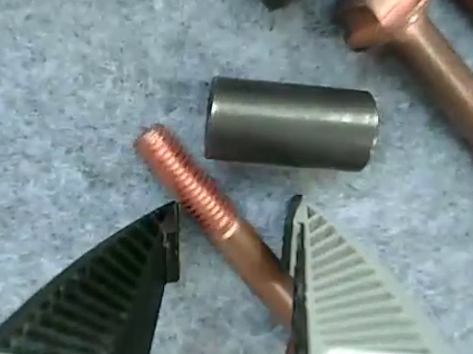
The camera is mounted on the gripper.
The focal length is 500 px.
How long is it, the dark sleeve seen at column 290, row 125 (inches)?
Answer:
1.3 inches
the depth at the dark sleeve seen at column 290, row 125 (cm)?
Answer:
9.8 centimetres
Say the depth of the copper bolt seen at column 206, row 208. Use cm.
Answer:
10.4 centimetres
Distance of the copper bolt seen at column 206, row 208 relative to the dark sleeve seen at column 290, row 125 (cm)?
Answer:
2.4 centimetres
